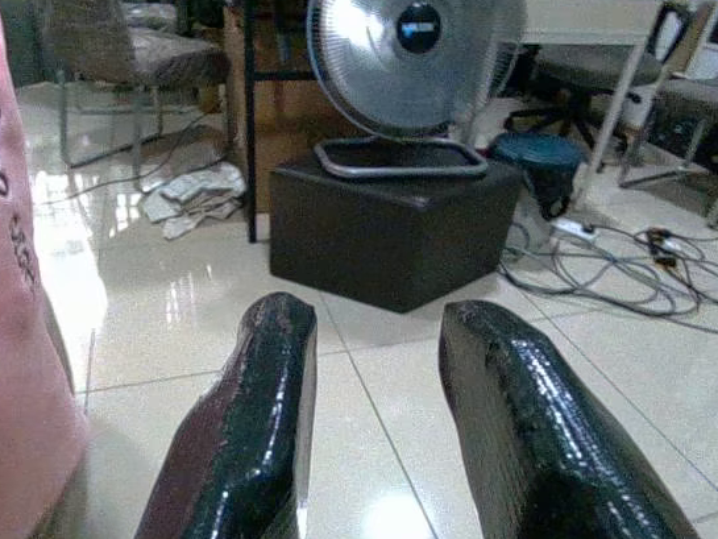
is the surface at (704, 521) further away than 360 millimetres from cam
yes
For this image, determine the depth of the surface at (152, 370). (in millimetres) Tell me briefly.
The depth is 1037 millimetres.
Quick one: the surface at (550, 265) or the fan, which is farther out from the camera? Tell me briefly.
The surface at (550, 265).
